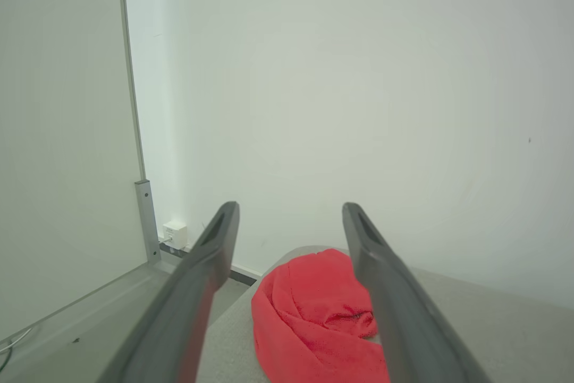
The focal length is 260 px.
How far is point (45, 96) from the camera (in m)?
0.595
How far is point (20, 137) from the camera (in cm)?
56.6
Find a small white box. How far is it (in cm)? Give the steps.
Position in the image: (176, 238)
Endpoints: (175, 221), (175, 248)
Size in pixels = 248 - 221 = 27 px
True size ≈ 10.5 cm
Distance from the camera = focal length · true size / size in pixels = 260 · 10.5 / 27 = 101.1 cm
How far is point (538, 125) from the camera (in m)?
0.463
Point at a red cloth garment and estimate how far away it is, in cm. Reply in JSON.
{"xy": [313, 310], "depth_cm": 31.9}
